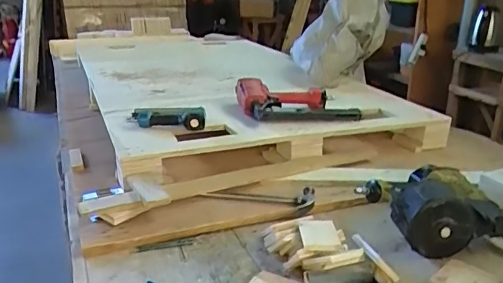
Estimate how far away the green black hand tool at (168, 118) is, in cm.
123.0
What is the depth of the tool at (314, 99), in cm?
136.2
